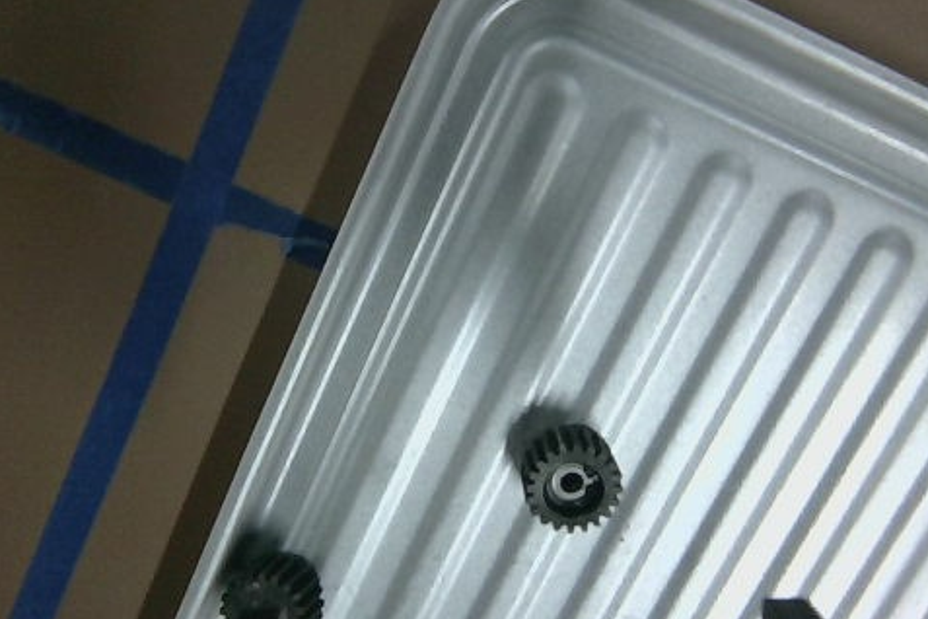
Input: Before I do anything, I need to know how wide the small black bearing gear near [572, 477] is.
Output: roughly 2 cm
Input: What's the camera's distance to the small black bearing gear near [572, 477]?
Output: roughly 20 cm
